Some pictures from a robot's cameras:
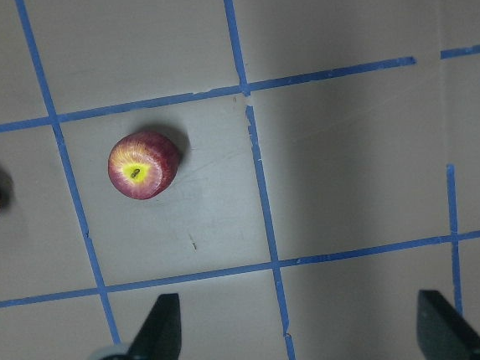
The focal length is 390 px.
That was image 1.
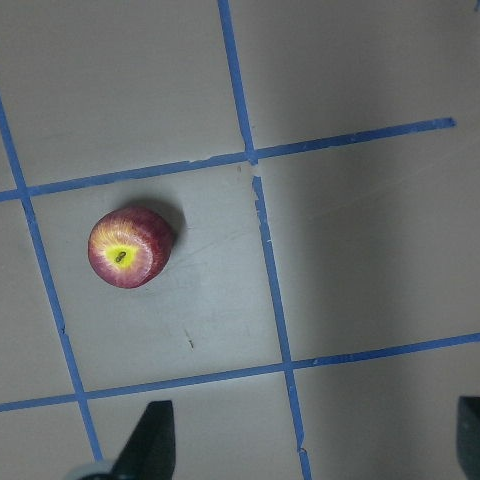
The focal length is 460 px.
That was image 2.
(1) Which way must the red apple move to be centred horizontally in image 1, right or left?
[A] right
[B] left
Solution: A
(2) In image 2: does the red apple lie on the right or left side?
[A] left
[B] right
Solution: A
